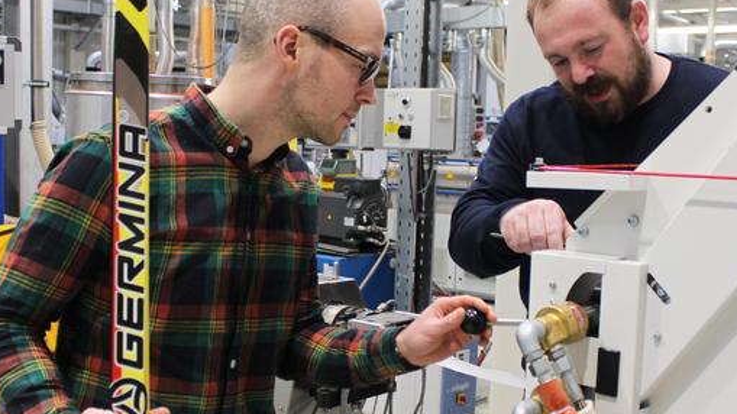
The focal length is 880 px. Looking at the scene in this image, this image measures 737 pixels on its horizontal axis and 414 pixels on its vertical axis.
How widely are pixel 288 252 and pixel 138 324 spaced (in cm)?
55

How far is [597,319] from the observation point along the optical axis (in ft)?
3.68

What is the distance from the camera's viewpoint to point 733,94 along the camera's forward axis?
1.09 metres

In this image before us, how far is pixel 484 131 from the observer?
7.82 meters

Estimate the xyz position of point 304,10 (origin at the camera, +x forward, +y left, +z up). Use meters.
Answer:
(1.33, 0.10, 0.30)

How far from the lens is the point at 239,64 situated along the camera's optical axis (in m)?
1.38

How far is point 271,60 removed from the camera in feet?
4.42

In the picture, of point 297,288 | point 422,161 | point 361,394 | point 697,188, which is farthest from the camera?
point 422,161

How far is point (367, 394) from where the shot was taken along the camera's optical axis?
7.46 feet

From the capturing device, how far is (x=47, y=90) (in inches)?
131

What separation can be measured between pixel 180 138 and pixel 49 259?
0.86 ft

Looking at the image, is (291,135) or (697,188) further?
(291,135)

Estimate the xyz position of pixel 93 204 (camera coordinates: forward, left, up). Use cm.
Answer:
(123, 38, 0)

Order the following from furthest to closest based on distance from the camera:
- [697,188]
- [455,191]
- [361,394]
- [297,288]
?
1. [455,191]
2. [361,394]
3. [297,288]
4. [697,188]

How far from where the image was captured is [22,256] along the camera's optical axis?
121 cm

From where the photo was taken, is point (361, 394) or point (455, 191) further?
point (455, 191)

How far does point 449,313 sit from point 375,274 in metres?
2.90

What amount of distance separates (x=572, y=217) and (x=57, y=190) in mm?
872

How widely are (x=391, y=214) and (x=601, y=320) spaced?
12.8ft

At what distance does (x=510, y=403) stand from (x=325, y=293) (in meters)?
0.61

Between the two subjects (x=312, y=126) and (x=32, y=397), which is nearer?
(x=32, y=397)

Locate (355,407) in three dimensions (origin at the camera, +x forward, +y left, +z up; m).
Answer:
(2.38, 0.04, -0.54)

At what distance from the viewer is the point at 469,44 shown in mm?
7220
